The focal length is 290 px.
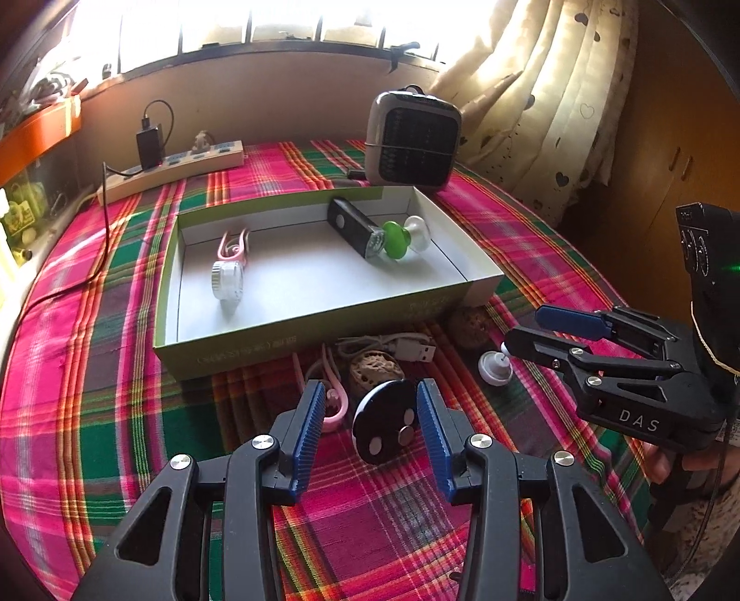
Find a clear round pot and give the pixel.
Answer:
[227,280]

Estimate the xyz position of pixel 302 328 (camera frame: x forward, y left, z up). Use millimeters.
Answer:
(151, 37, -8)

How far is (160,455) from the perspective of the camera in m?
0.112

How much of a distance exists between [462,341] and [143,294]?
25.1 centimetres

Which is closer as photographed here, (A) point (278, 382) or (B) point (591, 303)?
(A) point (278, 382)

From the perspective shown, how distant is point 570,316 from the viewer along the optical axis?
0.534ft

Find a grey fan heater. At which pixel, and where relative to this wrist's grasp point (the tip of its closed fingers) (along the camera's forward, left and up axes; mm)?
(412, 139), offset (160, -50, 242)

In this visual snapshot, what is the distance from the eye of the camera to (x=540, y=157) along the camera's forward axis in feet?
2.134

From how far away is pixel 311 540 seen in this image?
0.337ft

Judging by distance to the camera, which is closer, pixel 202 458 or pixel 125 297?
pixel 202 458

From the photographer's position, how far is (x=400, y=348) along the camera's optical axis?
173 mm

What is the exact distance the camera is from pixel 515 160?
63.6 cm

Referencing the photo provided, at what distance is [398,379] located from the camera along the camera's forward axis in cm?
13.5

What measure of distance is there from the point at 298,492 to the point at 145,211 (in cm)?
36.8

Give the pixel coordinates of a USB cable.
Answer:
(407, 347)

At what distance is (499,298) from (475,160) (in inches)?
20.17

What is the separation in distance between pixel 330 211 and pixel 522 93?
1.990 feet

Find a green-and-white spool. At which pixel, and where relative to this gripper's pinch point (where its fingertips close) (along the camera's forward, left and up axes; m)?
[403, 237], offset (0.096, -0.027, 0.098)

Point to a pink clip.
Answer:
[234,245]

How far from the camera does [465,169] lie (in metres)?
0.501

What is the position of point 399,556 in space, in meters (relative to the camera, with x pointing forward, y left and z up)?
(0.102, -0.014, -0.119)

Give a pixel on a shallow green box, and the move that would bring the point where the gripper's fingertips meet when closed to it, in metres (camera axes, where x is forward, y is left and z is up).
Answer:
[278, 347], offset (0.023, 0.051, 0.016)

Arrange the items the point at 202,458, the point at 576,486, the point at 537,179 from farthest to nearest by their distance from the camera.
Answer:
1. the point at 537,179
2. the point at 202,458
3. the point at 576,486
